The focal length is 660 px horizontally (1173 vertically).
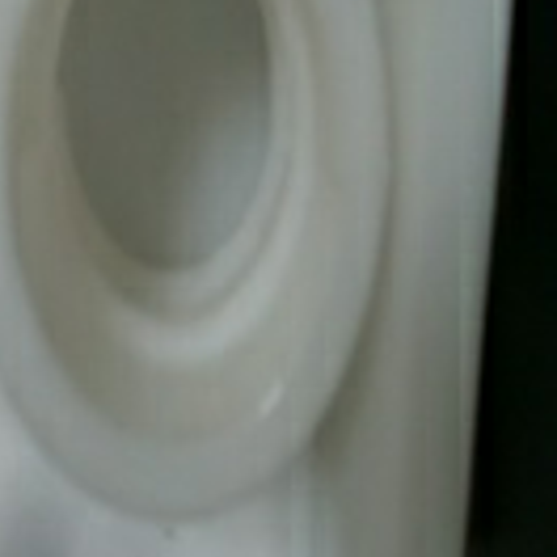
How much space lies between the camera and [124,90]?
7.3 cm

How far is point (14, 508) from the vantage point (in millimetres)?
81

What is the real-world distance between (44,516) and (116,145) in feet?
0.09

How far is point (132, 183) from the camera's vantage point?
0.245ft

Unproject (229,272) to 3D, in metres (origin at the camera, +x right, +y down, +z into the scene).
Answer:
(-0.005, 0.000, 0.074)

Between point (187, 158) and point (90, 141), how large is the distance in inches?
0.43

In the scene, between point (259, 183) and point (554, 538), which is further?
point (554, 538)

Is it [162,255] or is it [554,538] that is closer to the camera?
[162,255]

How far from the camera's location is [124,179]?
2.93 inches

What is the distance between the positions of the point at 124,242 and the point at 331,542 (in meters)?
0.04

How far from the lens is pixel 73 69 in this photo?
72mm

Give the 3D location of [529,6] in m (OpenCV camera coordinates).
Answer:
(0.031, -0.019, 0.086)

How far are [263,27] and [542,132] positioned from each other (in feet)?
0.13

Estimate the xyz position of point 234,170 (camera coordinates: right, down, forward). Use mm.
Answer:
(-5, -7, 76)

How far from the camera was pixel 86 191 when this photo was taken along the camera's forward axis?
7.4 centimetres

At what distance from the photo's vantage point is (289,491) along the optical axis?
87mm

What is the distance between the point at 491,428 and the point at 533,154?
2.1 cm

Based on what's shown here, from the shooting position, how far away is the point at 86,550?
83mm

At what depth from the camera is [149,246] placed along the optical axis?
7.5 cm
